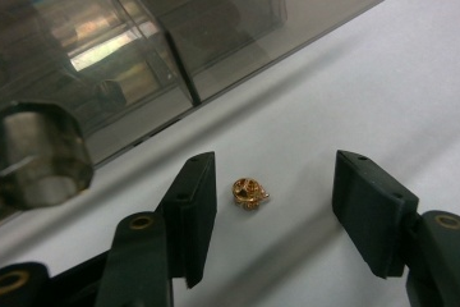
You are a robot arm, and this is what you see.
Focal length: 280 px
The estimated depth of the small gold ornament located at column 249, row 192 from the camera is 111 mm.
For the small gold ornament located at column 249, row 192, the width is 13 mm.
